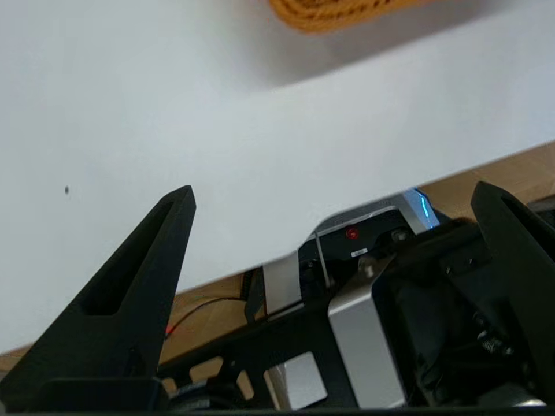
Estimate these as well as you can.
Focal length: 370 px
**I'd like the distance from the camera to point (54, 244). [centimeters] A rough figure will do.**
About 36 centimetres

**Please tell me the depth of point (24, 85) as seen from the camera. [centimeters] A rough figure will do.**
About 34 centimetres

**What depth would a depth sensor at the camera report for point (295, 77) in centimeters? A rough figure will do.**
About 37 centimetres

